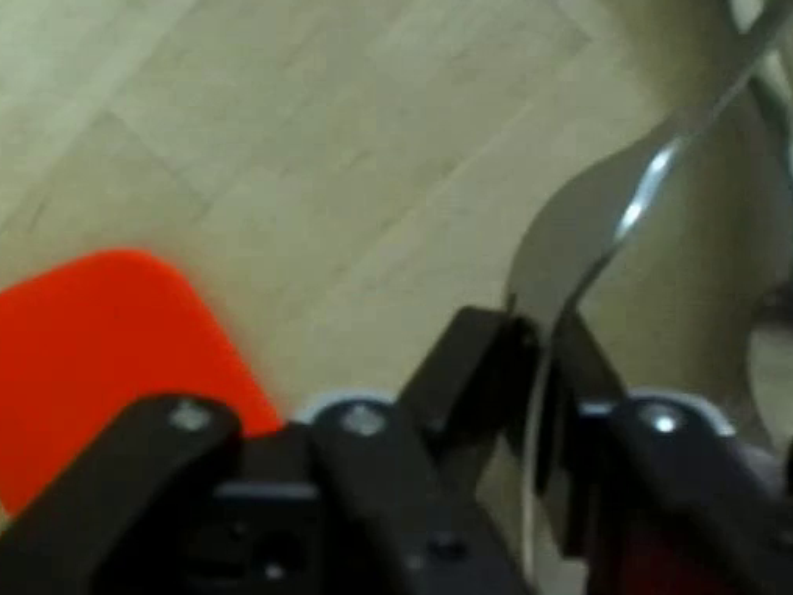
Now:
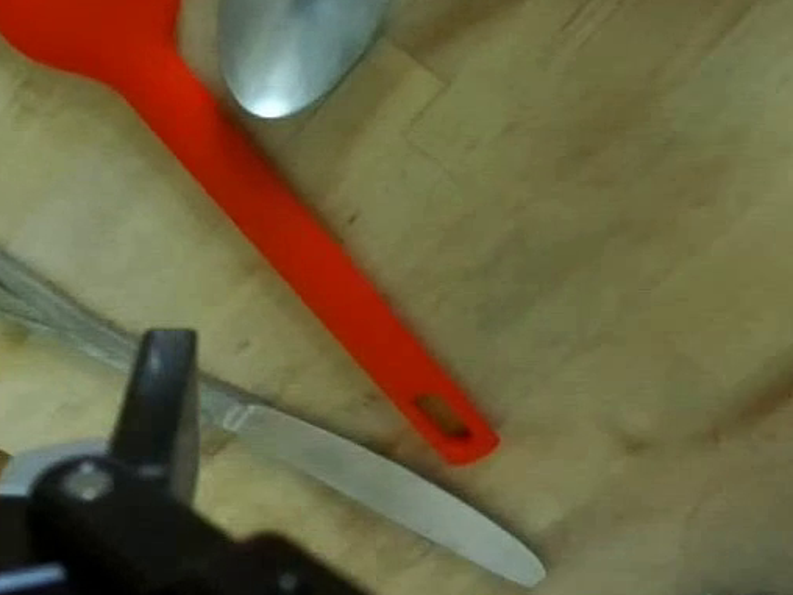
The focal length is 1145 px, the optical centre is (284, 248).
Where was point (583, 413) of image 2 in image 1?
out of view
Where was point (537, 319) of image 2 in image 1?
out of view
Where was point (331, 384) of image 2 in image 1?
out of view
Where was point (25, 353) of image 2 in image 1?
out of view
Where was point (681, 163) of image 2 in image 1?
out of view
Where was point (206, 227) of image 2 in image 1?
out of view
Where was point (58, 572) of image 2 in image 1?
on the gripper
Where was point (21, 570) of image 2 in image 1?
on the gripper
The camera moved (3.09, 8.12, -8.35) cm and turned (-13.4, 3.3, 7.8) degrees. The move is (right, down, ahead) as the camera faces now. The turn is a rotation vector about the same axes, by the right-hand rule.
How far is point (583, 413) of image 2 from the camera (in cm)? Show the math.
Same point in image 1: out of view, so can't triangulate
Depth by eye ≈ 37.4 cm
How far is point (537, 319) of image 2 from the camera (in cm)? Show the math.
Same point in image 1: out of view, so can't triangulate
Depth by eye ≈ 35.5 cm
